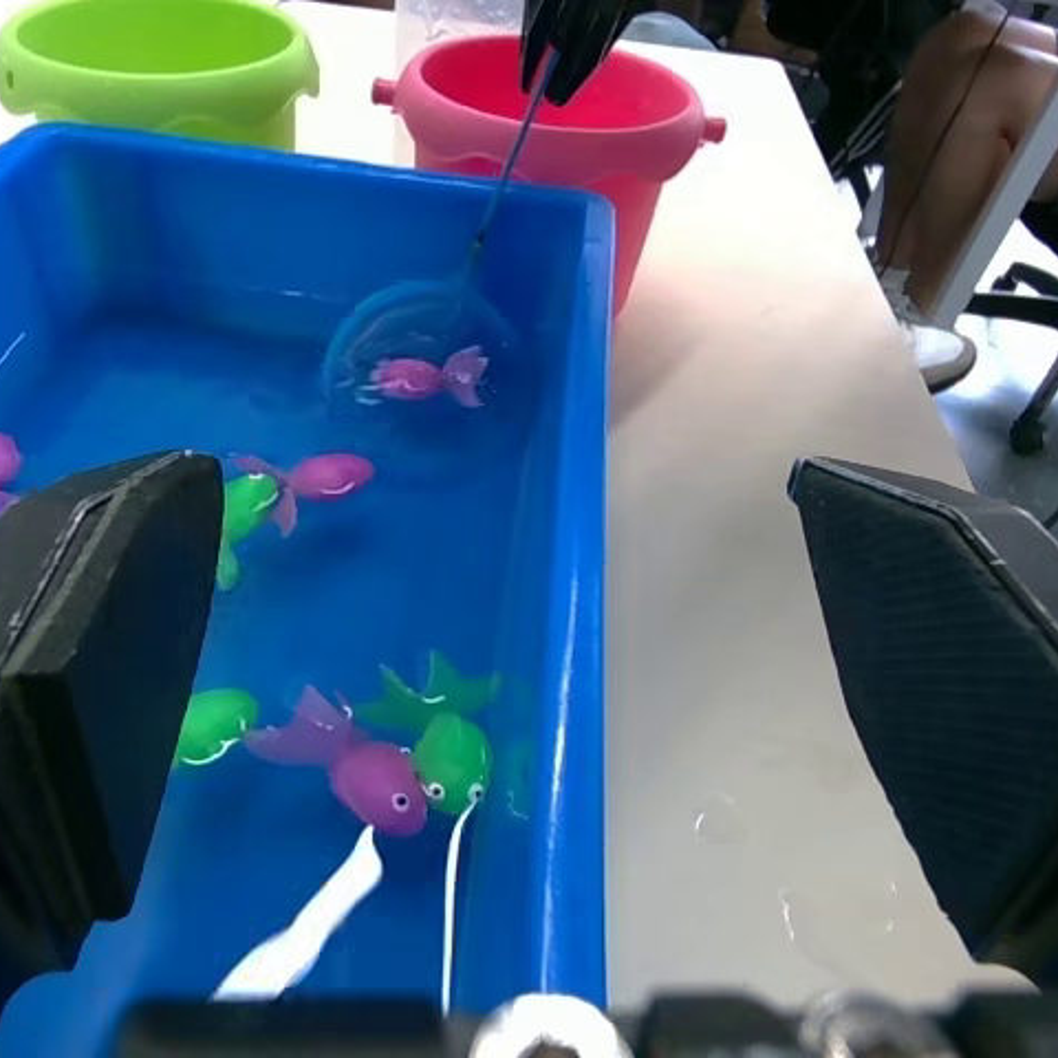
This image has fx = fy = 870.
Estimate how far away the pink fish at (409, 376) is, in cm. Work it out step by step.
Physical size: about 3.5 cm
Edges: (371, 376), (481, 376)
Size in pixels = 481 - 371 = 110 px
Distance from the camera = focal length * physical size / size in pixels = 870 * 3.5 / 110 = 27.7 cm
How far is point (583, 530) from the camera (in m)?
0.168
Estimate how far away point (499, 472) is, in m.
0.266
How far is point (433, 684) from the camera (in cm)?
20.1
